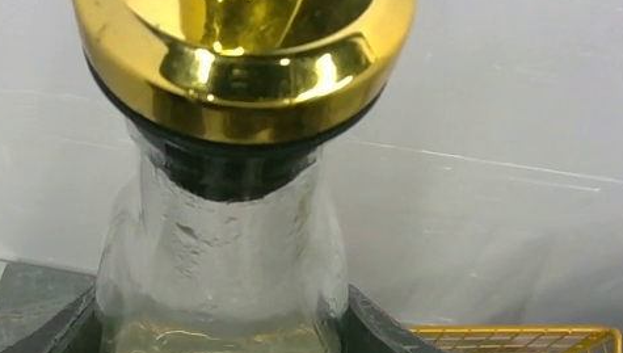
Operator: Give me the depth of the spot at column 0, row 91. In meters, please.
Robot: 0.336m
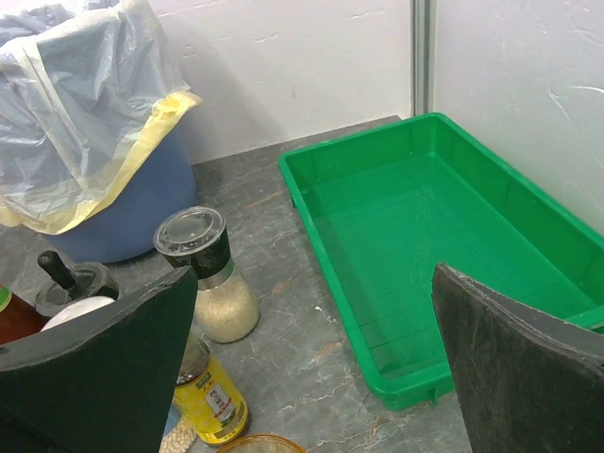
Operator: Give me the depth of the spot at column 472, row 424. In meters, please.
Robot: 0.112m
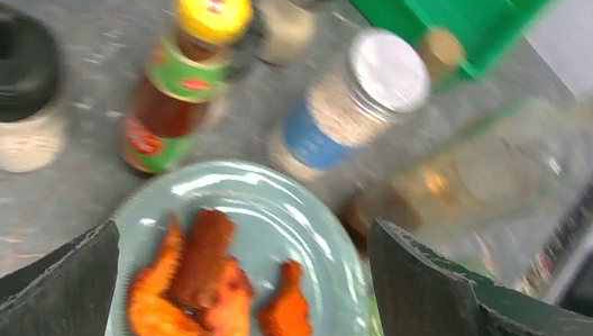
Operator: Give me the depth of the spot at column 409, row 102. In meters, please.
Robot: 0.314m
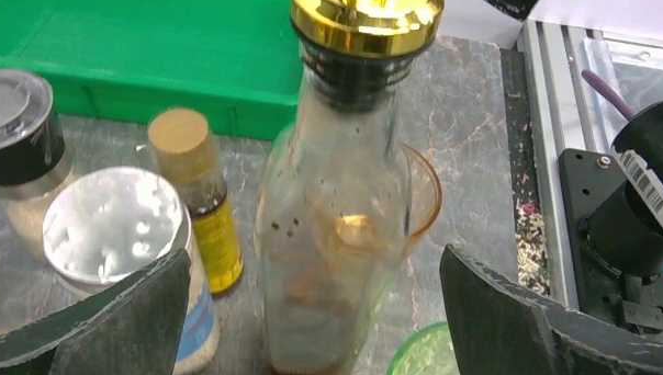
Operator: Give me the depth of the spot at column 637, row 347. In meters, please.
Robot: 0.076m
